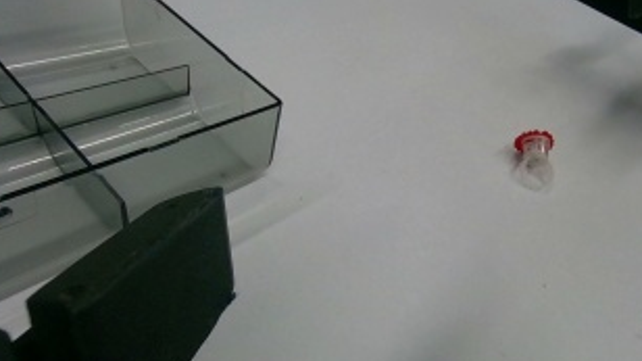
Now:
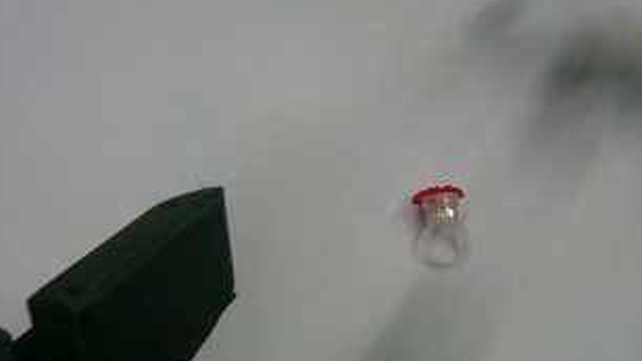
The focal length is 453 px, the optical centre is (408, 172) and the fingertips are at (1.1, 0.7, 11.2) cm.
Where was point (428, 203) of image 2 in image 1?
[527, 142]
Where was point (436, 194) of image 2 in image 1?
[535, 136]
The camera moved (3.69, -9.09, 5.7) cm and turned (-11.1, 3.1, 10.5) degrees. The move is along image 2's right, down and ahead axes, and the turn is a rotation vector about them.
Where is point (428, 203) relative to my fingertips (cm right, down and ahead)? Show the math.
In image 1: (527, 142)
Lens distortion: small
With the camera's turn undone = (527, 142) rotated by (11.1, -3.1, -10.5) degrees = (489, 33)
Disparity in y = 33 - 203 = -170 px
Pixels from centre = 33 - 172 = -139 px
Depth = (focal length * move down - pixels from centre * move ahead) / disparity = (453 * (-9.09) - (-139) * 5.7) / (-170) = (-4117.77 - (-792.3)) / (-170) = -3325.47 / (-170) = 19.6 cm
Right of the camera = (x - centre x) * depth / focal length = (428 - 408) * 19.6 / 453 = 0.9 cm
Down from the camera = (y - centre y) * depth / focal length = (203 - 172) * 19.6 / 453 = 1.3 cm
From the fingertips = (right, down, depth) - fingertips = (0.9, 1.3, 19.6) - (1.1, 0.7, 11.2) = (-0.2, 0.6, 8.4) cm
Between the fingers? no
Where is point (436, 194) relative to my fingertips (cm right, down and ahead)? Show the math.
In image 1: (535, 136)
Lens distortion: small
With the camera's turn undone = (535, 136) rotated by (11.1, -3.1, -10.5) degrees = (496, 25)
Disparity in y = 25 - 194 = -169 px
Pixels from centre = 25 - 172 = -147 px
Depth = (focal length * move down - pixels from centre * move ahead) / disparity = (453 * (-9.09) - (-147) * 5.7) / (-169) = (-4117.77 - (-837.9)) / (-169) = -3279.87 / (-169) = 19.4 cm
Right of the camera = (x - centre x) * depth / focal length = (436 - 408) * 19.4 / 453 = 1.2 cm
Down from the camera = (y - centre y) * depth / focal length = (194 - 172) * 19.4 / 453 = 0.9 cm
From the fingertips = (right, down, depth) - fingertips = (1.2, 0.9, 19.4) - (1.1, 0.7, 11.2) = (0.1, 0.2, 8.2) cm
Between the fingers? no
